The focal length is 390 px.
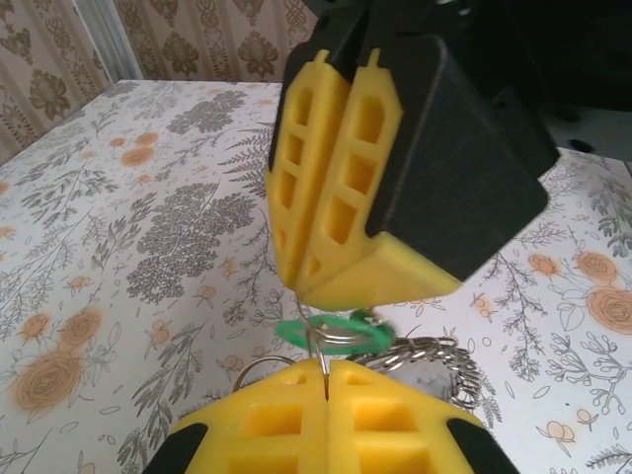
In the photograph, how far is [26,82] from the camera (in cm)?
53.4

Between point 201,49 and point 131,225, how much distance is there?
39.8 centimetres

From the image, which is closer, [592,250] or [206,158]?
[592,250]

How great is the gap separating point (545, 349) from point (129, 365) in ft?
0.928

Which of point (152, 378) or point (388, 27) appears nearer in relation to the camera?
point (388, 27)

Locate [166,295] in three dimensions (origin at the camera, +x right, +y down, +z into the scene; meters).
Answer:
(-0.123, 0.047, 0.309)

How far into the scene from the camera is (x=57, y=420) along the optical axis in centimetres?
24.4

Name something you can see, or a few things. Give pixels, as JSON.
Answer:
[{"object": "keyring", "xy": [321, 354]}, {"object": "green key", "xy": [336, 331]}]

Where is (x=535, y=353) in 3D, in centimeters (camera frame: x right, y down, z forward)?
(14.2, 7.6, 25.0)

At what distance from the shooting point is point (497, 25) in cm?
7.9

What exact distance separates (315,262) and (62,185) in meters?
0.451

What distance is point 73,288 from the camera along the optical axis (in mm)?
323

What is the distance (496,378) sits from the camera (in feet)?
0.789

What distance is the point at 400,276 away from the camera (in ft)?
0.288

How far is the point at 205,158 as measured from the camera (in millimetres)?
449

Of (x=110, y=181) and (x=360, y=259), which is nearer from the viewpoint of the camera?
(x=360, y=259)

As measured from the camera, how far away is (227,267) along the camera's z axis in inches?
12.84

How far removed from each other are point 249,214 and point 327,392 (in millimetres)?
310
